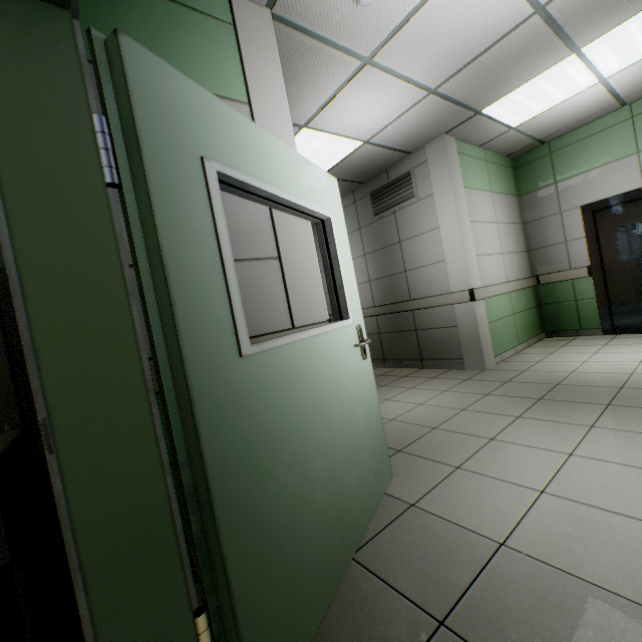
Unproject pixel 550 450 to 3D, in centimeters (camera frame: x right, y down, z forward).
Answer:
(155, 88, 216)

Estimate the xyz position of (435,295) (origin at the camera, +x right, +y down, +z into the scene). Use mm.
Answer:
(1729, -385, 4832)

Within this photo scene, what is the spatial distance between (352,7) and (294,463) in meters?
2.98

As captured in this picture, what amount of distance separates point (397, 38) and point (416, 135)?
179cm

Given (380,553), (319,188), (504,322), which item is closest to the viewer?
(380,553)

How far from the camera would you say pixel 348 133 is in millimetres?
3918

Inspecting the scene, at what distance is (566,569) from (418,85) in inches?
156

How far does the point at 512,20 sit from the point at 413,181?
2.22m

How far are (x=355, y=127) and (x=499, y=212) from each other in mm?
2925

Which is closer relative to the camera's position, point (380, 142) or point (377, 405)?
point (377, 405)

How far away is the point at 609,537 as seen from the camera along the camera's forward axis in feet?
4.61

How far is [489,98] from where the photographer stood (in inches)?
147

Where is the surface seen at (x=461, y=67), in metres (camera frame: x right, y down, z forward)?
(1.38, -2.48, 3.14)

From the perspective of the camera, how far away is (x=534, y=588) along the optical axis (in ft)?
4.07

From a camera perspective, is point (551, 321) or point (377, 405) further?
point (551, 321)

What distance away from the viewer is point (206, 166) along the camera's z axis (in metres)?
1.06

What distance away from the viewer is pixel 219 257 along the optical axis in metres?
1.06

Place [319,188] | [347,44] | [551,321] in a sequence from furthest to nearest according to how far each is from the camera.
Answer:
1. [551,321]
2. [347,44]
3. [319,188]

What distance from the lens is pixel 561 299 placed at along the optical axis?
5.57 metres

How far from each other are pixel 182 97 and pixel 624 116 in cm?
640

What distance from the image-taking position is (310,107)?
10.8ft

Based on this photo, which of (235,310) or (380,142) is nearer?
(235,310)

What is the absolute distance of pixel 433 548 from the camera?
1529 millimetres
